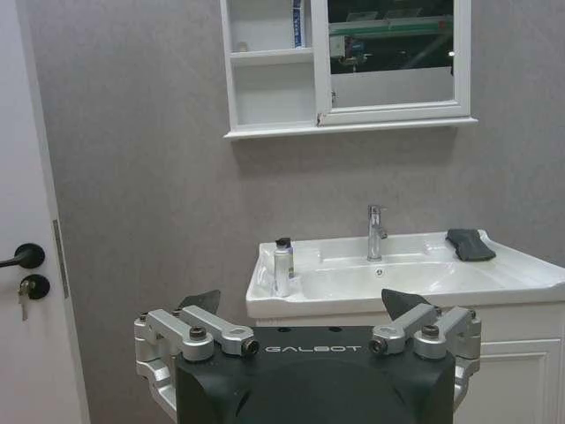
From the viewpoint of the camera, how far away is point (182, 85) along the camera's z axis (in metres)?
1.189

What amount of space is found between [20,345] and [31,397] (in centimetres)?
12.4

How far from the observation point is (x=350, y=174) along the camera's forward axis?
122.8 centimetres

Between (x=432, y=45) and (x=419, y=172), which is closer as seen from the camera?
(x=432, y=45)

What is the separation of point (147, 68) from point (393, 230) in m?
1.029

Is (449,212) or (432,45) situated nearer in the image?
(432,45)

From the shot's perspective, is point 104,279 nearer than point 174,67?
No

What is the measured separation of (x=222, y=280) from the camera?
129.5cm

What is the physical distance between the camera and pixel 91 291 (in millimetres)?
1310

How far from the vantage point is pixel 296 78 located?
1176 mm

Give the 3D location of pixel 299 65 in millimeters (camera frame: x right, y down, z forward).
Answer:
(55, -506, 1169)

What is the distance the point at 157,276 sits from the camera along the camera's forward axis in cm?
129.7

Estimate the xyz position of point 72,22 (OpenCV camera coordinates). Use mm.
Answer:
(-709, -650, 1160)

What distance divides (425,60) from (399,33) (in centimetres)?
12.0

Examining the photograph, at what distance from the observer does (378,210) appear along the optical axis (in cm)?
115.2

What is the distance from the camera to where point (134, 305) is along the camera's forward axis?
1.317 meters

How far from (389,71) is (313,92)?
0.827 feet
